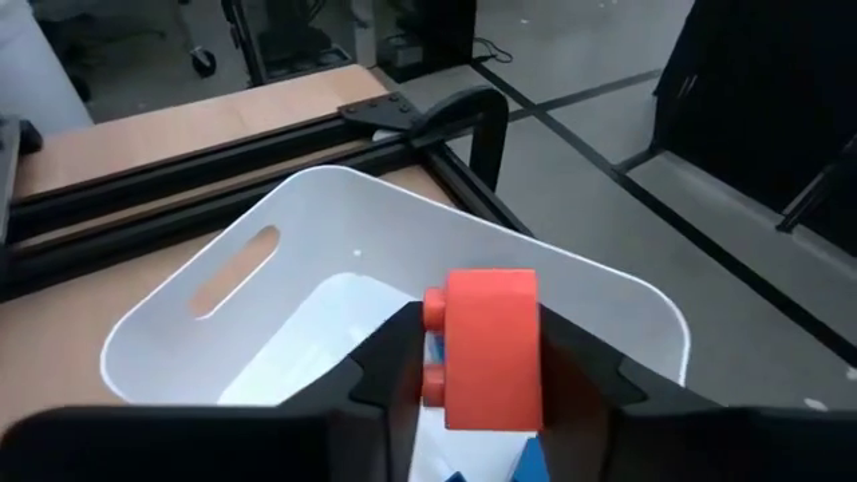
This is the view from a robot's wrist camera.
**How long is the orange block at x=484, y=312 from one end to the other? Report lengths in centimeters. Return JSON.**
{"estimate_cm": 3.3}

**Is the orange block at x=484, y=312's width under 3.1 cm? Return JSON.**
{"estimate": true}

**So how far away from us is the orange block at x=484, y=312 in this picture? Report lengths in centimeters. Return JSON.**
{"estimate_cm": 9.0}

